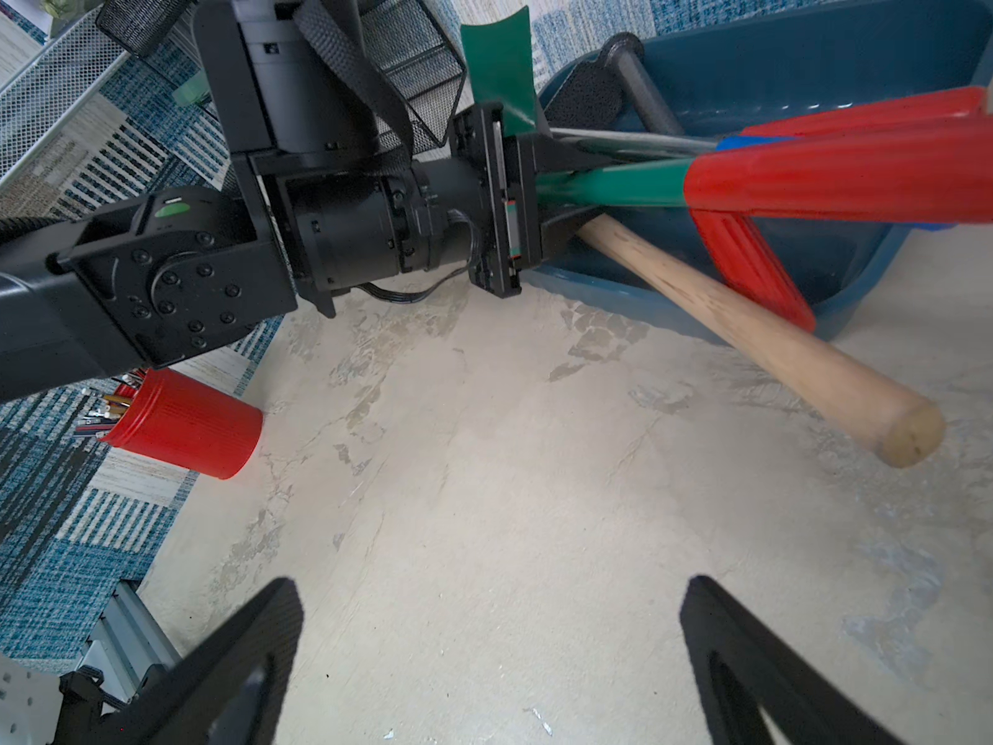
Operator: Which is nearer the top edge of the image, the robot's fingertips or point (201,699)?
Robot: the robot's fingertips
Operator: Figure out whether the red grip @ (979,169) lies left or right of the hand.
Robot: right
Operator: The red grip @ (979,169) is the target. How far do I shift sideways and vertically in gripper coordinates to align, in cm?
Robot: right by 12.9 centimeters; up by 8.3 centimeters
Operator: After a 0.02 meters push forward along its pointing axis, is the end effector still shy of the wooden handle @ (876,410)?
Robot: yes
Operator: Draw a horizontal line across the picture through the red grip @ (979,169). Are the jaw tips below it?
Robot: yes
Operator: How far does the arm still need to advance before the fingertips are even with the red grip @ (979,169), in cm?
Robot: approx. 6.0 centimeters
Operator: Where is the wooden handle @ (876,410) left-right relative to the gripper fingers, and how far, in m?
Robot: right by 0.129 meters
